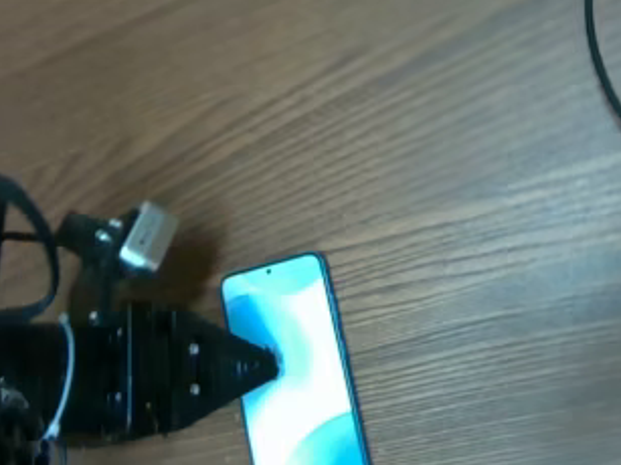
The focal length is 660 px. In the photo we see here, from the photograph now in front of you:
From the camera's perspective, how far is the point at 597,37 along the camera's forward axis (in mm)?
376

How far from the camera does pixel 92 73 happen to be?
0.524 m

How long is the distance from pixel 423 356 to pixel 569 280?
3.87 inches

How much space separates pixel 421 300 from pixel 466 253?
0.130ft

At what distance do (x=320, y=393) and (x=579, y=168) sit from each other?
0.209 m

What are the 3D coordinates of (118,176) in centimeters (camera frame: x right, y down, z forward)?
(-14.2, -4.2, 50.3)

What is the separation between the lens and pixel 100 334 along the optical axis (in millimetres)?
349

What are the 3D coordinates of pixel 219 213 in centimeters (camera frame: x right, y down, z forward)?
(-6.2, -1.4, 46.6)

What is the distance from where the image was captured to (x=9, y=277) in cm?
53.2

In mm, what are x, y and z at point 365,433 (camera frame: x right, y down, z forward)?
(35, 123, 410)

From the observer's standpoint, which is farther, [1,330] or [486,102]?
[486,102]

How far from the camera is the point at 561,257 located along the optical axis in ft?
1.227

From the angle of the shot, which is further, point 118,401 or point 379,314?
point 379,314

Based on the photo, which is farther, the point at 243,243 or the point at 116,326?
the point at 243,243

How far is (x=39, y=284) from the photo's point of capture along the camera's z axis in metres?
0.520

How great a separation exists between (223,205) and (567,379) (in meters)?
0.250

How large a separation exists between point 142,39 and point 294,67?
13.3 centimetres

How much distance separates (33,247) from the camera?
52.7 cm

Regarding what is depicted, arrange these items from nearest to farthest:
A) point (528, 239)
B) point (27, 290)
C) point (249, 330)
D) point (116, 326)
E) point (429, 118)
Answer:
point (116, 326) < point (528, 239) < point (429, 118) < point (249, 330) < point (27, 290)

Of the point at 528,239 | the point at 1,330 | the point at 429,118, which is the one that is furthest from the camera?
the point at 429,118

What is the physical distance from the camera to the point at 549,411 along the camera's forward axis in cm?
36.9

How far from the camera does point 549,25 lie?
38.8 centimetres

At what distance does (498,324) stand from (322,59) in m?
0.211
